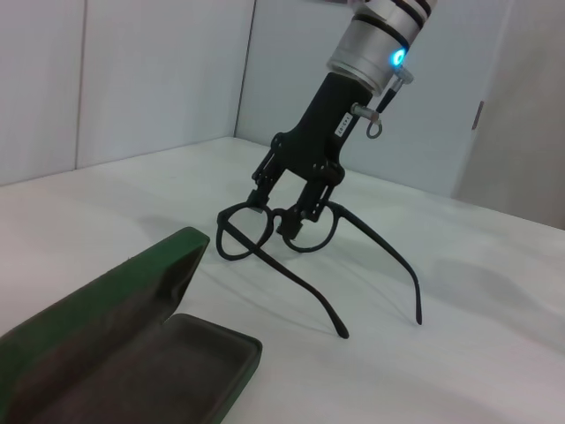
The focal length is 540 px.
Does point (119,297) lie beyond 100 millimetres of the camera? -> yes
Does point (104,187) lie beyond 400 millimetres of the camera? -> yes
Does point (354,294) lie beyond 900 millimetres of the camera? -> no
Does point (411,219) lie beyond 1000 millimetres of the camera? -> no
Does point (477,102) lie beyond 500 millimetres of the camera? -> yes
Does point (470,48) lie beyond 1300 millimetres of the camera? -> no
